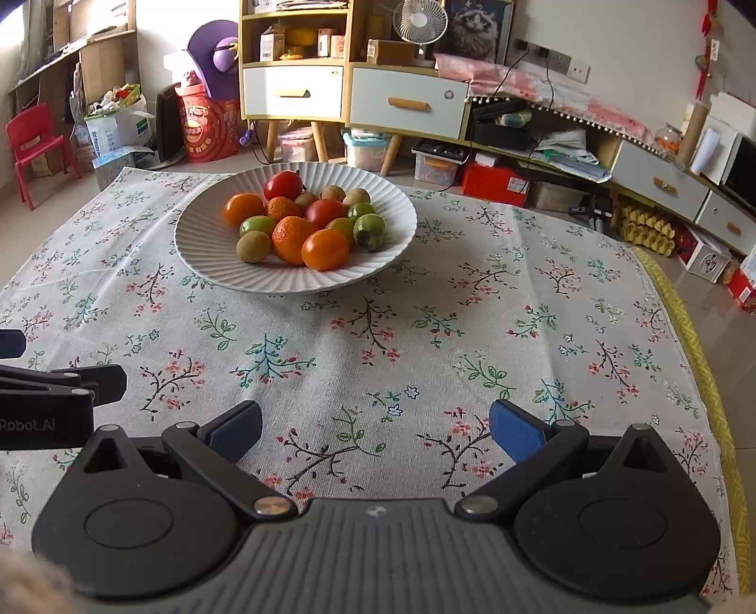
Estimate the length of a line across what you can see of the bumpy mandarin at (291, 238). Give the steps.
Real size ≈ 3.6 cm
Edge pixels: (283, 260), (300, 217)
Size in the image = √((300 - 283)² + (260 - 217)²) = 46 px
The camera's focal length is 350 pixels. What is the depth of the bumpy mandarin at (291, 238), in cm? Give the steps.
Depth = focal length × real size / size in the image = 350 × 3.6 / 46 = 27.4 cm
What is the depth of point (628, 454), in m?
0.063
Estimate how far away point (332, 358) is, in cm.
22.9
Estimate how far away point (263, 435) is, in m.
0.190
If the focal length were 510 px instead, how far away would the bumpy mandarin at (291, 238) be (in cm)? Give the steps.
Depth = focal length × real size / size in the image = 510 × 3.6 / 46 = 39.9 cm
